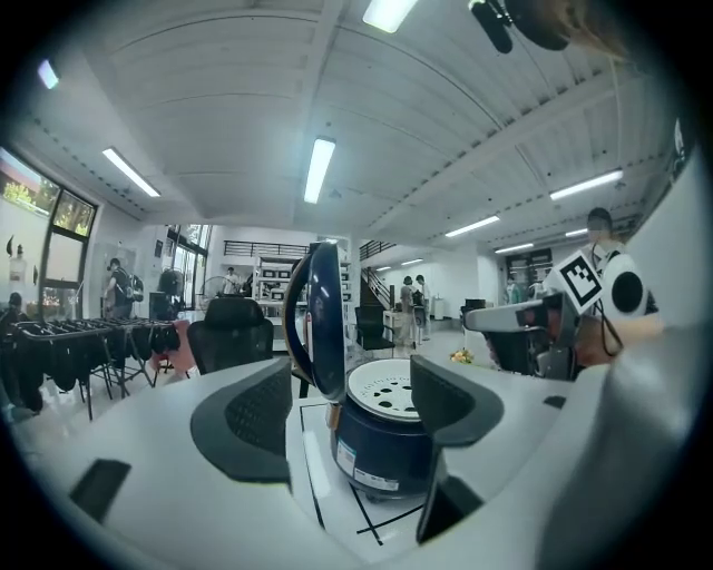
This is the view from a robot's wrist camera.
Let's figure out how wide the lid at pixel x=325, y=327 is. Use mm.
The lid at pixel x=325, y=327: about 37 mm.
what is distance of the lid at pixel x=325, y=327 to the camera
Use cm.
About 16.3 cm from the camera.
